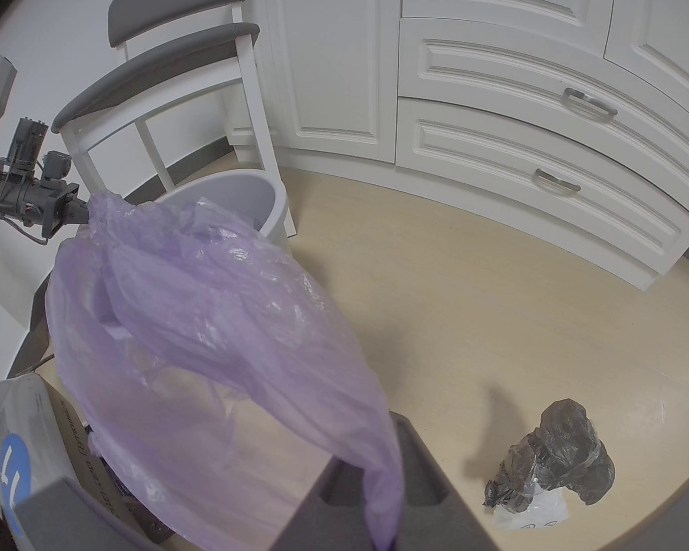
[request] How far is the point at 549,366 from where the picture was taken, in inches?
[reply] It's about 10.7 in away.
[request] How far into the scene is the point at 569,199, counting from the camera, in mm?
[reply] It's about 361 mm away.
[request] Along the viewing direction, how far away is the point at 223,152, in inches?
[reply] I'd estimate 43.8 in.
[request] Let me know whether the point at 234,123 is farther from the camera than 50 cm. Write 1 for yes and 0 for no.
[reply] 1
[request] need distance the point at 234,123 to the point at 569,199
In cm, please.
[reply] Estimated: 115.2 cm.
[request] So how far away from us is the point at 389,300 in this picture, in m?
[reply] It's roughly 0.403 m from the lens.
